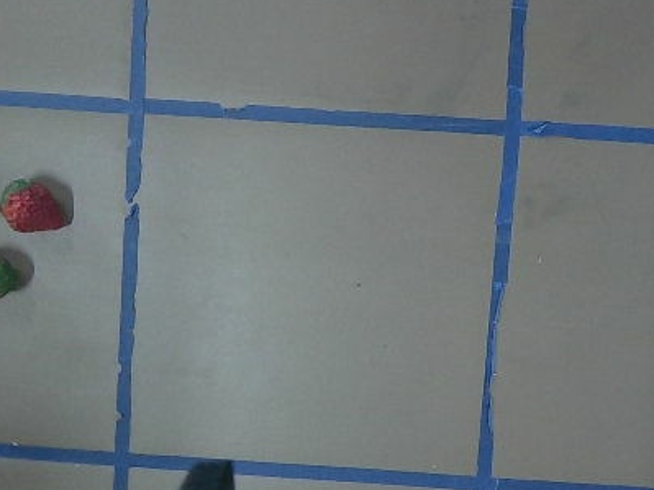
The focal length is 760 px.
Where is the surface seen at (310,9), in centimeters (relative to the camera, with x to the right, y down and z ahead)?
(-1.1, -15.0, 48.1)

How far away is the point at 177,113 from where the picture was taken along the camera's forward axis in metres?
0.50

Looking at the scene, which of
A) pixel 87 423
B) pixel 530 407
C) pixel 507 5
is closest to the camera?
pixel 507 5

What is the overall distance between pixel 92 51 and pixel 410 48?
0.20 m

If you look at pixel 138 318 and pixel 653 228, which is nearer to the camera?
pixel 653 228

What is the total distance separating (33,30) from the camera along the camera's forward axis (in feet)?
1.65

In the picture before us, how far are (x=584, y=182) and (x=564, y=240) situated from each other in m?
0.04

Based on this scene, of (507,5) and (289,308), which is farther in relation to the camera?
(289,308)

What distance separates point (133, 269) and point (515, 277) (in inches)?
9.83

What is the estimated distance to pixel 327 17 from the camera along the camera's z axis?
480mm

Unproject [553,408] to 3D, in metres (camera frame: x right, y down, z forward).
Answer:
(0.149, 0.108, 0.495)

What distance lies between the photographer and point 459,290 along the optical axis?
1.617 ft

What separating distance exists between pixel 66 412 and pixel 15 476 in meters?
0.06

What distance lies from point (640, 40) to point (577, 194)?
0.345 ft

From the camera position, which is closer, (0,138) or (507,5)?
(507,5)

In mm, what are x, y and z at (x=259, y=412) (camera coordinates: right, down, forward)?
(-44, 110, 518)

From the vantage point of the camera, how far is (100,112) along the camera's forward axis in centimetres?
50.5

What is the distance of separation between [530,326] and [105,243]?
283 mm

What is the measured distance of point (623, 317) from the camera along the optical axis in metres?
0.48

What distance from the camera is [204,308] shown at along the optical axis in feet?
1.69

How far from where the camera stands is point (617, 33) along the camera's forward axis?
1.511 ft

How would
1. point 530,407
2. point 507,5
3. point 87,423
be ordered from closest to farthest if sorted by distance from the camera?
1. point 507,5
2. point 530,407
3. point 87,423

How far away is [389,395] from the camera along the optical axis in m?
0.51
